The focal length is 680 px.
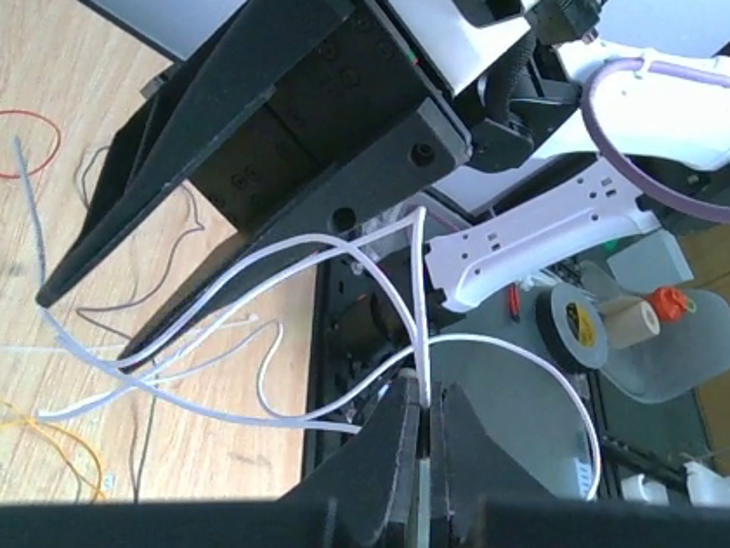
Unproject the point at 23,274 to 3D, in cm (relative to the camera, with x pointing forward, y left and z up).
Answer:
(52.1, 25.0, -0.2)

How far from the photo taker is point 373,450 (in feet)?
0.32

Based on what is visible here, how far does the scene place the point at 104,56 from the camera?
2.208ft

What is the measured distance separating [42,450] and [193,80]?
14.13 inches

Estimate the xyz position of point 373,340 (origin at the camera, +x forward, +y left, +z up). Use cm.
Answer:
(66.7, -0.9, -6.6)

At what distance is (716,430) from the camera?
3122mm

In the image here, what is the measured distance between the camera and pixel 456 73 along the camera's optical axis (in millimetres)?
223

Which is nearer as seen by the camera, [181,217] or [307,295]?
[181,217]

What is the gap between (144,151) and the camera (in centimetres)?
21.7

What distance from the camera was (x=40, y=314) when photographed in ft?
1.69

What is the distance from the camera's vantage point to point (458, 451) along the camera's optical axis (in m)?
0.10

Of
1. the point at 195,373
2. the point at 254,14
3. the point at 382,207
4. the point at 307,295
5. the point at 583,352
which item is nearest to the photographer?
the point at 254,14

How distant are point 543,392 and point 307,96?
807 millimetres

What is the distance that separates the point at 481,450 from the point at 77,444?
1.502 ft

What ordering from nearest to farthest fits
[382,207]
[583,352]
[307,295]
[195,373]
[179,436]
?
[382,207] → [179,436] → [195,373] → [307,295] → [583,352]

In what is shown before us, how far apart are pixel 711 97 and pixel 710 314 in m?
1.22

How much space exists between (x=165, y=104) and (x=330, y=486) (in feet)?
0.57

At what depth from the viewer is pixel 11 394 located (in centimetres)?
47.5

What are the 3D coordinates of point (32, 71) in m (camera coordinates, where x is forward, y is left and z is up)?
(0.609, 0.280, 0.170)

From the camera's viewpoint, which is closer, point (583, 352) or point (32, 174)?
point (32, 174)

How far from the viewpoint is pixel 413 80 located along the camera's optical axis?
212 millimetres

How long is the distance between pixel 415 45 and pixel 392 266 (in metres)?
0.41

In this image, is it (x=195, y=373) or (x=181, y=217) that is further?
(x=181, y=217)
